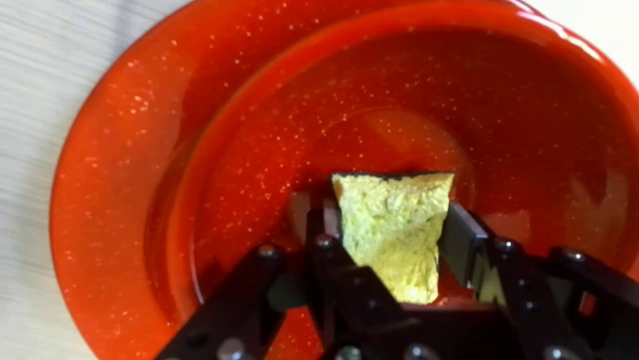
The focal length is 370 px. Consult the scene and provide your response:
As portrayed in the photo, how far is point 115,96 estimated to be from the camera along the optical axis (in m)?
0.149

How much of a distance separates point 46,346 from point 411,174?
0.223m

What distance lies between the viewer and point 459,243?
0.142m

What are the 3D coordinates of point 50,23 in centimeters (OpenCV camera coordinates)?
(-10.5, -6.1, 14.3)

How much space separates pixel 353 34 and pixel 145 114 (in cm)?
9.1

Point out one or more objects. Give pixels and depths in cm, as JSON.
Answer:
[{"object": "sponge", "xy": [393, 235], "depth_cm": 15.5}]

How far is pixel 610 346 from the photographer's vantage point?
102 mm

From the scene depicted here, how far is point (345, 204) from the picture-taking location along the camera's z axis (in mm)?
152

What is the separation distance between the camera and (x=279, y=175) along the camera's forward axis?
0.546 ft

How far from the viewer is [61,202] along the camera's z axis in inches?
6.23

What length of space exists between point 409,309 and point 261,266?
4.5 centimetres

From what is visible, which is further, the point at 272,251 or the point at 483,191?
the point at 483,191

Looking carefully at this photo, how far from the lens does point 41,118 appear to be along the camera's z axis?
6.20 inches

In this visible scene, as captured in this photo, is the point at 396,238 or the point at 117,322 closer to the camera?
the point at 396,238

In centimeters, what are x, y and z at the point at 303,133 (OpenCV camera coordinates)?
(-0.7, -2.0, 16.0)

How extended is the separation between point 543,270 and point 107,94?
0.569 ft

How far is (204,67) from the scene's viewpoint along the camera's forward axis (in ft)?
0.486

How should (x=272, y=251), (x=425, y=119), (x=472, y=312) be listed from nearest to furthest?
(x=472, y=312)
(x=272, y=251)
(x=425, y=119)
